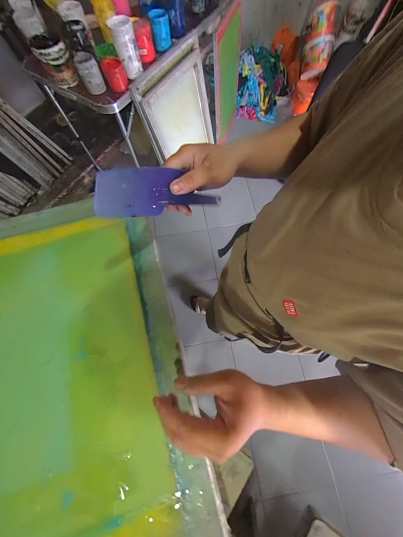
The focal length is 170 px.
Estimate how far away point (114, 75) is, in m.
0.757
